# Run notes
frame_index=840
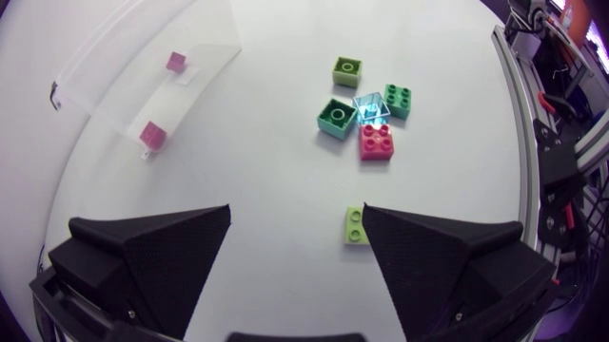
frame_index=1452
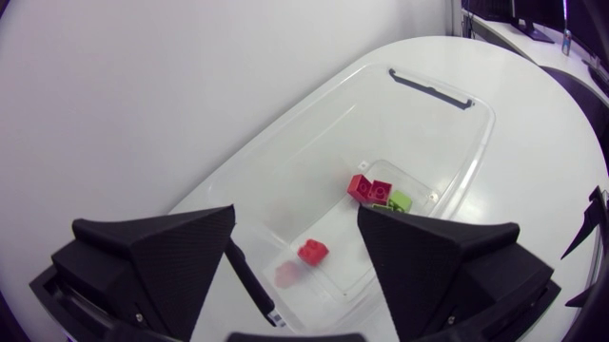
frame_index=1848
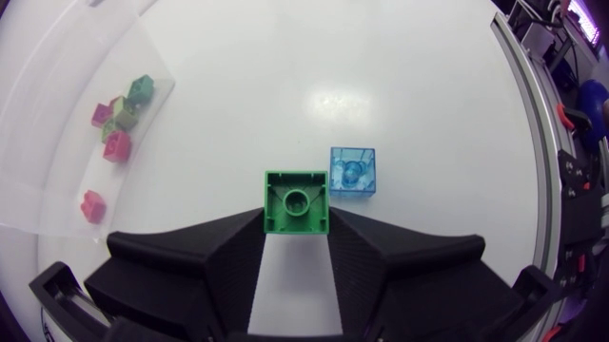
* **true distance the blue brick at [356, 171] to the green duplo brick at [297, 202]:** 6 centimetres.
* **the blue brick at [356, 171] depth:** 14 centimetres.
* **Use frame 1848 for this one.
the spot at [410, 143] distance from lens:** 17 centimetres.
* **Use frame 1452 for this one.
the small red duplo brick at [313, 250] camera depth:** 28 centimetres.
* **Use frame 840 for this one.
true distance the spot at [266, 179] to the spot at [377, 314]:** 17 centimetres.
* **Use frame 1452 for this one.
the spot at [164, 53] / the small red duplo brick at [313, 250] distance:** 42 centimetres.
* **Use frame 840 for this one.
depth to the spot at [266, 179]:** 22 centimetres.
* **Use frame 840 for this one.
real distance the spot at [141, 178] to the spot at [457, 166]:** 41 centimetres.
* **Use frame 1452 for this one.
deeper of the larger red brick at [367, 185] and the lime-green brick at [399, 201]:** The larger red brick.
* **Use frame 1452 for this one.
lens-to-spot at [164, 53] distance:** 32 centimetres.
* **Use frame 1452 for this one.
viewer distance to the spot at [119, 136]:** 32 centimetres.
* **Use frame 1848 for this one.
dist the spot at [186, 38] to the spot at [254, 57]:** 16 centimetres.
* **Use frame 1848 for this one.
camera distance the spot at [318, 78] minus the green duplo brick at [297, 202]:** 10 centimetres.
